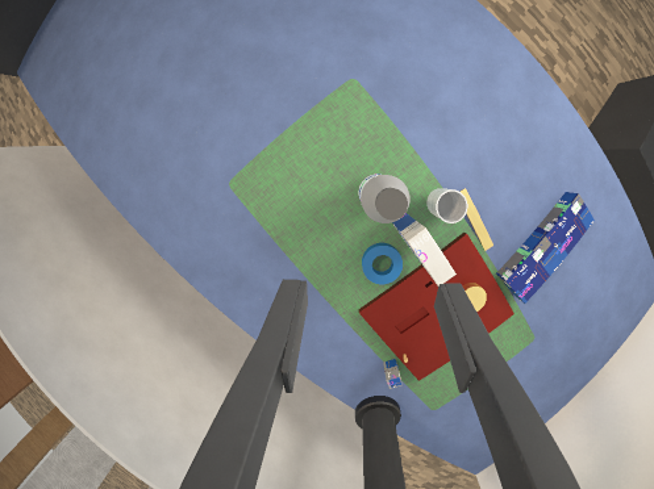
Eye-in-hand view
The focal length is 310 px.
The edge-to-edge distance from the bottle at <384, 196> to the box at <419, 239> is 1.5 cm.
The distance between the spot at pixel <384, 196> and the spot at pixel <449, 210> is 20.8 cm.
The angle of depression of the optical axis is 76 deg.
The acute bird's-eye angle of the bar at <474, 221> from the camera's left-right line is 57 deg.
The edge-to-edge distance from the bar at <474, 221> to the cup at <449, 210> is 0.7 cm.
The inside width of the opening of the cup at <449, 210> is 4.2 cm.
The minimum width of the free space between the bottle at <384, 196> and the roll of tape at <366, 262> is 5.0 cm.
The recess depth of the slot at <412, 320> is 0.6 cm.
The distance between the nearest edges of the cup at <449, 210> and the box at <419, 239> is 3.3 cm.
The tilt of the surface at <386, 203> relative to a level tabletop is 1 deg.
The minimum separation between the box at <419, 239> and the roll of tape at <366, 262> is 1.8 cm.
